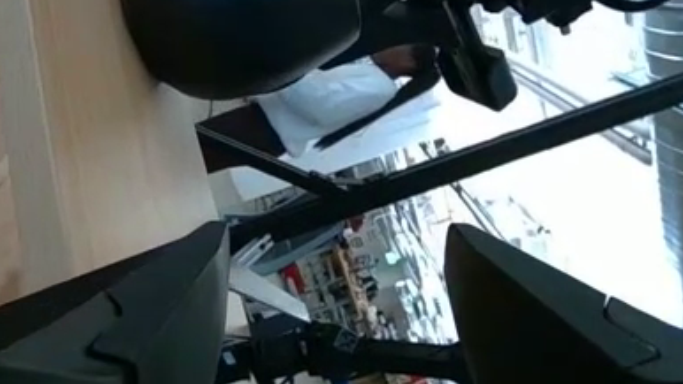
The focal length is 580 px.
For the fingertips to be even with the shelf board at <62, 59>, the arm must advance 3 inches.
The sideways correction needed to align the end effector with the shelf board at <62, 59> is 3 inches to the left.
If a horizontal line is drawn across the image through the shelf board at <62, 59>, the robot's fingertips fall below it.
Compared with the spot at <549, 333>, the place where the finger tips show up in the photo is higher.
